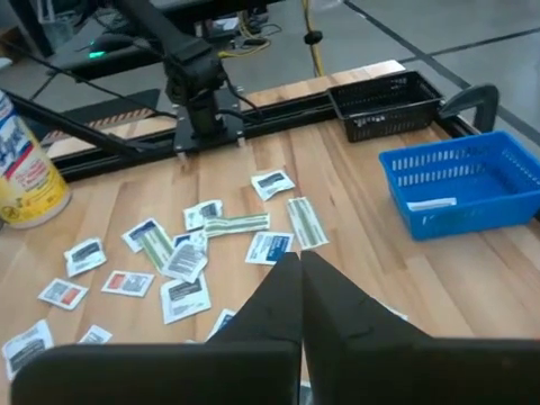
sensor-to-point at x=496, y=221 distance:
388 mm
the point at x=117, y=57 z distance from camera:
986 mm
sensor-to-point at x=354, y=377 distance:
59 mm
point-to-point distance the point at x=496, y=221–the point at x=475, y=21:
3394 mm
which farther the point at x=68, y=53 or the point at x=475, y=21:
the point at x=475, y=21
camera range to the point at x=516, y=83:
2206 mm
